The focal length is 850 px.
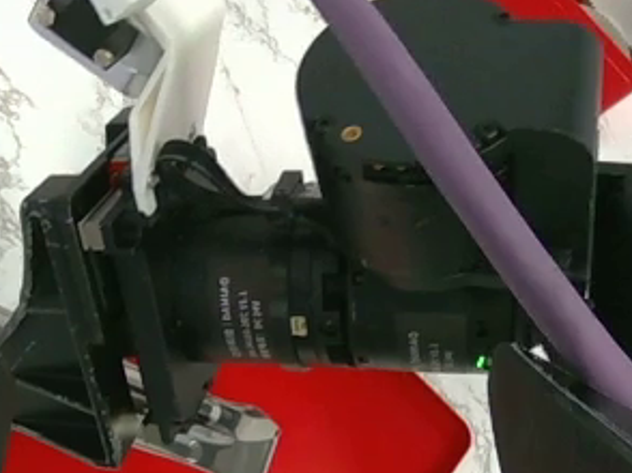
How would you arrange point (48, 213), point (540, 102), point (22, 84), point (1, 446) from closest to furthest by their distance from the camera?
point (1, 446) < point (540, 102) < point (48, 213) < point (22, 84)

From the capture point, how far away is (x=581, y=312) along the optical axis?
137mm

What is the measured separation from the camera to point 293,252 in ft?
0.834

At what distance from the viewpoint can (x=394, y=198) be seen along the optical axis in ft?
0.647

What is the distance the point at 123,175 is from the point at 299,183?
0.056 metres

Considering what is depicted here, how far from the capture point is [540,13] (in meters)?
0.648

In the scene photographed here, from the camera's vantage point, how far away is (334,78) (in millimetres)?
198

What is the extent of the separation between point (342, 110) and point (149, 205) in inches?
3.26

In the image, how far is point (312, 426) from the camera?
472 mm

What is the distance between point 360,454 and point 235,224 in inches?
10.05

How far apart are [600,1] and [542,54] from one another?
1.882ft

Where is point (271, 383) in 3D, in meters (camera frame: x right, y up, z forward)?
(-0.025, -0.083, 0.471)

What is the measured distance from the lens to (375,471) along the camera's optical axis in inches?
18.79

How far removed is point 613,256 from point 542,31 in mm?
79

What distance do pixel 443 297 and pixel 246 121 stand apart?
32.2cm

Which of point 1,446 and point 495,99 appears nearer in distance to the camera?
point 1,446

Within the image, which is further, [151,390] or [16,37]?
[16,37]

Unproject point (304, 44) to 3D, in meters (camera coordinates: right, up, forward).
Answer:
(-0.009, 0.133, 0.589)

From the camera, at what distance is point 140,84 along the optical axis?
23.8 cm

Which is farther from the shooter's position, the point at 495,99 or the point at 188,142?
the point at 188,142

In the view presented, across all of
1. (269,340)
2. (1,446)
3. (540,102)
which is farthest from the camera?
(269,340)

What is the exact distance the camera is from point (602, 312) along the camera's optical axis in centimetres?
23.8

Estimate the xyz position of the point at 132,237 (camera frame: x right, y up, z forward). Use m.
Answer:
(-0.054, 0.000, 0.242)
